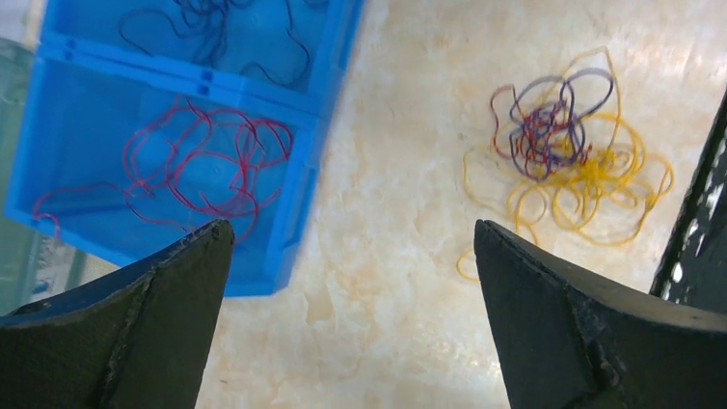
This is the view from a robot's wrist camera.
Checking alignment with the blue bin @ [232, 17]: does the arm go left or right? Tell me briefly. Left!
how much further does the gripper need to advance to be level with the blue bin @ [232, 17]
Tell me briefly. Close to 0.303m.
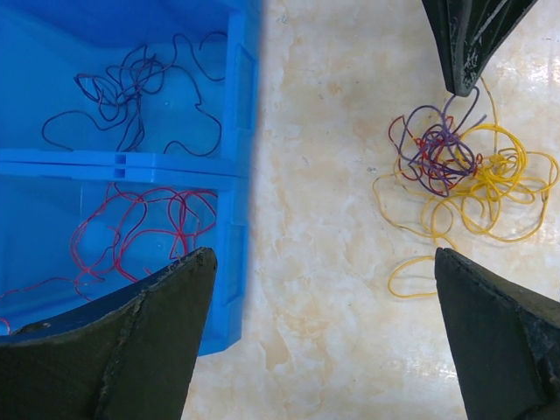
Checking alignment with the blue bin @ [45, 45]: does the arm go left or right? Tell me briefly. Left!
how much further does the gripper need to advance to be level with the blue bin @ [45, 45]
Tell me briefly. Close to 0.290m.
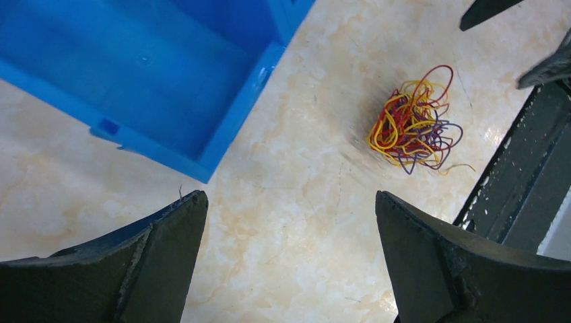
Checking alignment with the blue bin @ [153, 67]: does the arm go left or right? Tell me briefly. Left!
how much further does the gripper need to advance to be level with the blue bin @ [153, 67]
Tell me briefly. Close to 0.172m.
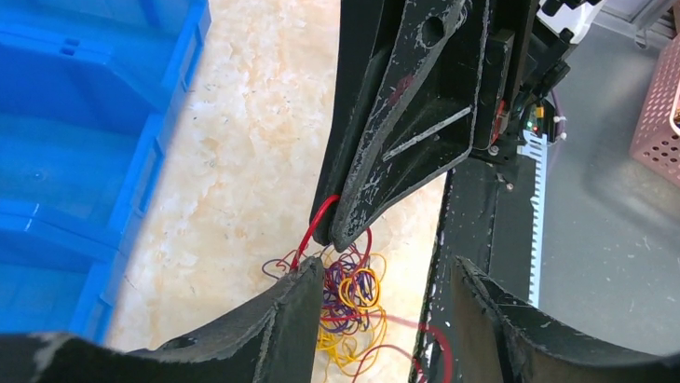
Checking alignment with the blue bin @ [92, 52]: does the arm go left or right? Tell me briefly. Left!
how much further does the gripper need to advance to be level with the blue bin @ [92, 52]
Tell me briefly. Close to 0.240m.
